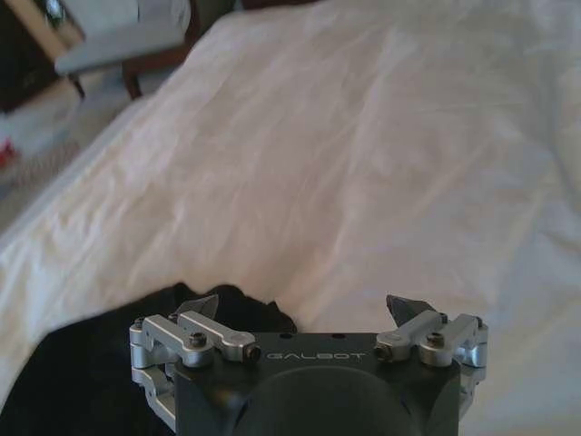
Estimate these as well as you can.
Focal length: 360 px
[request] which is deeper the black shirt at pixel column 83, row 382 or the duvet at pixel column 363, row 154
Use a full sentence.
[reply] Of the two, the black shirt at pixel column 83, row 382 and the duvet at pixel column 363, row 154, the farther is the duvet.
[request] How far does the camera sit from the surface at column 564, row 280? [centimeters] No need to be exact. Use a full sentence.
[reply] The distance between the lens and the surface at column 564, row 280 is 33 cm.
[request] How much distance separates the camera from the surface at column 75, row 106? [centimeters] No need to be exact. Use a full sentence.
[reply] Looking through the camera, the surface at column 75, row 106 is about 350 cm away.
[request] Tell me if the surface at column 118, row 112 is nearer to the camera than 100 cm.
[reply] Nope.
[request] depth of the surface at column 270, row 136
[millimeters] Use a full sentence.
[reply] In camera coordinates, the surface at column 270, row 136 has a depth of 659 mm.
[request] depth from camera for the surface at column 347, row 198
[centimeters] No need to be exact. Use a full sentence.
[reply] The distance between the lens and the surface at column 347, row 198 is 49 cm.
